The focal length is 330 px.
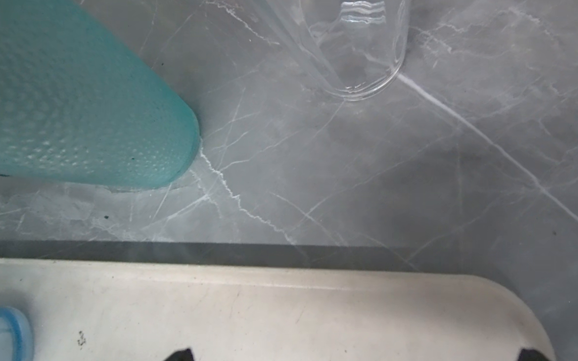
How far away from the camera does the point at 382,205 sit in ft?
0.564

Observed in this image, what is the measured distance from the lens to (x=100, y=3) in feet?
0.954

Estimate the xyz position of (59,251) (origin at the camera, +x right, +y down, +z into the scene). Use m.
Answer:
(-0.145, 0.043, 0.250)

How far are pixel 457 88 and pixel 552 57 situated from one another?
2.01 inches

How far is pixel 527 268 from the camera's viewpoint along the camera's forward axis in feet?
0.455

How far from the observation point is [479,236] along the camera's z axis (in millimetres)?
150

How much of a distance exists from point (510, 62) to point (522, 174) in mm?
59

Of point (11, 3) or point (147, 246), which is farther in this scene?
point (147, 246)

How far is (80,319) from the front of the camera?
22.7 centimetres

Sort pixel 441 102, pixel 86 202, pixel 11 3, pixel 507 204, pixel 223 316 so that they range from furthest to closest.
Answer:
1. pixel 86 202
2. pixel 223 316
3. pixel 441 102
4. pixel 507 204
5. pixel 11 3

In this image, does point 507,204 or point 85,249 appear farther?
point 85,249

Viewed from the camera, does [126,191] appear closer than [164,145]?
No

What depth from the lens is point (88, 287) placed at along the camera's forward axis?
23.0cm

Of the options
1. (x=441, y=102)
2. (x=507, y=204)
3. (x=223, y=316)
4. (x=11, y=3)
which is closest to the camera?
(x=11, y=3)

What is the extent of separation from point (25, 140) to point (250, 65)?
0.403 ft

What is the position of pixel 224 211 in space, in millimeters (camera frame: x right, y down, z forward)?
(-36, 17, 209)

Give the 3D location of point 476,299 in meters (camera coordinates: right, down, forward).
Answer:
(0.088, 0.052, 0.140)

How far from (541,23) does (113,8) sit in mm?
300

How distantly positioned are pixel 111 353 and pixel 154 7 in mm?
221

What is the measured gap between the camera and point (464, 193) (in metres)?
0.157

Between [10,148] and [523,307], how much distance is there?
20.9cm

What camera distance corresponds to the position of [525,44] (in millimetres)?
159

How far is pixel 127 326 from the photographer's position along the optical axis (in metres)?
0.213
